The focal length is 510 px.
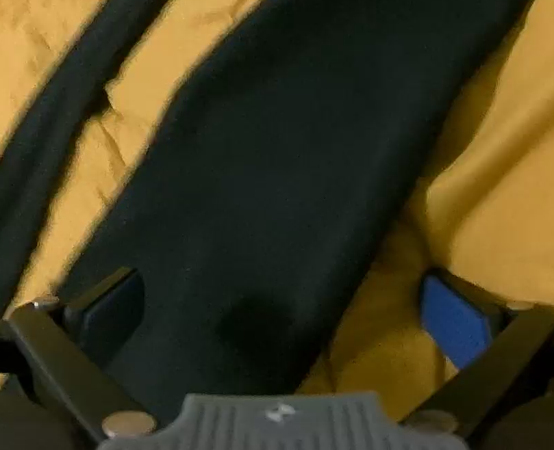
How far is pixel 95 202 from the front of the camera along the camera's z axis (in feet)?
0.99

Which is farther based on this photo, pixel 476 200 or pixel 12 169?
pixel 12 169

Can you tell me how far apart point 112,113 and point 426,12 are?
9.37 inches

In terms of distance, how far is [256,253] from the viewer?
17.9 cm

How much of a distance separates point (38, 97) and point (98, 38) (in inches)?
3.66

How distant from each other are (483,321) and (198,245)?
132mm

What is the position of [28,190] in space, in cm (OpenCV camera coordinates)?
(-19.6, -2.3, 37.3)

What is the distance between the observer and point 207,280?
19.4cm

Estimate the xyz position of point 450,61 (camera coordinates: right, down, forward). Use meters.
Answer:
(0.051, -0.047, 0.139)

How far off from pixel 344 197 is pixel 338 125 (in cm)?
2.9

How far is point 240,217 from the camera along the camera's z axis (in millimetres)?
192

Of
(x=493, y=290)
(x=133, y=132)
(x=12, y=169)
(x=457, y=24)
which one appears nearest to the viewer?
(x=493, y=290)

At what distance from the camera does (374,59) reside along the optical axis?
0.17 meters

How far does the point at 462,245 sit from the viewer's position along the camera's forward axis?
0.13 meters

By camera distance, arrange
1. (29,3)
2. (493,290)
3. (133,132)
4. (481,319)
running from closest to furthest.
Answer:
1. (481,319)
2. (493,290)
3. (133,132)
4. (29,3)

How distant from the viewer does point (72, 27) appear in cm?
47.0

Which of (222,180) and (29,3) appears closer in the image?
(222,180)

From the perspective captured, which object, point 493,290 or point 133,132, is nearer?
point 493,290

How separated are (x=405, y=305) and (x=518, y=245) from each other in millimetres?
40

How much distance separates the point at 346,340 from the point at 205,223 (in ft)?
0.26

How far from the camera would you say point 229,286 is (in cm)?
18.3

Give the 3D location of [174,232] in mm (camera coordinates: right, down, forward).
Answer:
(-44, 4, 219)

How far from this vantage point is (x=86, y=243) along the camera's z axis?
26.3cm
